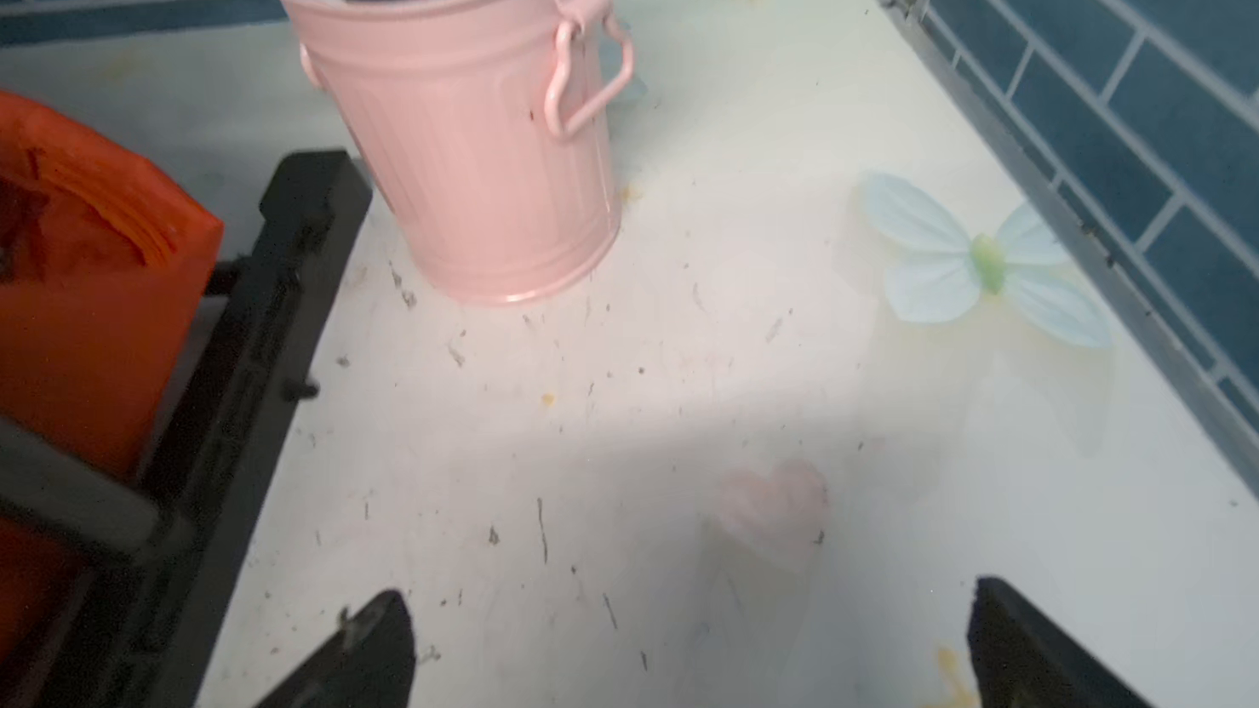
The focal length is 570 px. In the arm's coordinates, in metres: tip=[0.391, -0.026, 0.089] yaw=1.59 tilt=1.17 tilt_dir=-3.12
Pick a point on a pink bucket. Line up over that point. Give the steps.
Pink bucket: pixel (469, 122)
Where the gripper would land: (682, 687)
Gap right in the picture ≈ -0.063 m
Gap up in the picture ≈ 0.121 m
Picture right, in the arm's axes = (cos(yaw), sin(yaw)) = (cos(1.59), sin(1.59)) = (-0.019, 1.000)
Picture up, in the arm's axes = (-sin(yaw), cos(yaw)) = (-1.000, -0.019)
Move = gap right × picture right + gap up × picture up = -0.063 × (-0.019, 1.000) + 0.121 × (-1.000, -0.019) = (-0.120, -0.065) m
New position = tip + move = (0.391, -0.026) + (-0.120, -0.065) = (0.271, -0.091) m
Distance to move = √((-0.120)² + (-0.065)²) = 0.136 m
Lined up already (within 0.02 m)? 0.136 ≥ 0.02, so no
